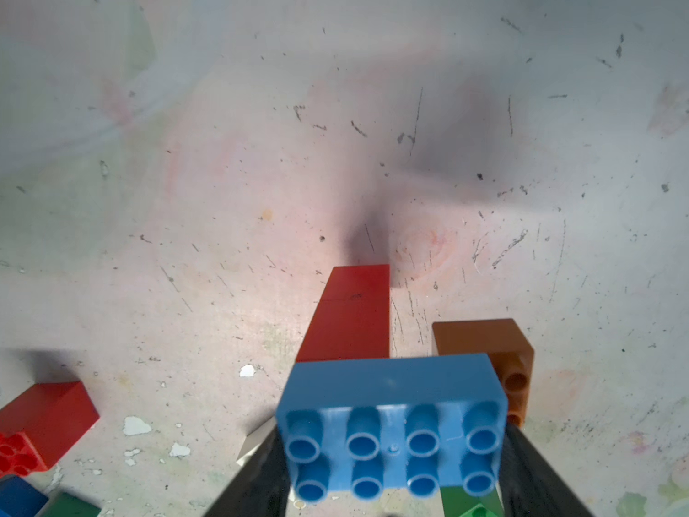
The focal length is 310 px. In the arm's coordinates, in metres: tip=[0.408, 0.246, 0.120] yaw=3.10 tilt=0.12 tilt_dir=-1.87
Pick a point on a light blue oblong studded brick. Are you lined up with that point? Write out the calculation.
Light blue oblong studded brick: at (390, 405)
Spot straight below the gripper: (389, 436)
Offset right in the picture ~ 0.000 m
Offset up in the picture ~ 0.021 m
Picture right, in the arm's axes = (cos(yaw), sin(yaw)) = (cos(3.10), sin(3.10)) = (-0.999, 0.042)
Picture up, in the arm's axes = (-sin(yaw), cos(yaw)) = (-0.042, -0.999)
Move = offset right * picture right + offset up * picture up = 0.000 * (-0.999, 0.042) + 0.021 * (-0.042, -0.999) = (-0.001, -0.021) m
Target = tip + move = (0.408, 0.246) + (-0.001, -0.021) = (0.407, 0.225) m
Distance to move = sqrt((-0.001)**2 + (-0.021)**2) = 0.021 m
Lined up (within 0.02 m)? 0.021 >= 0.02, so no
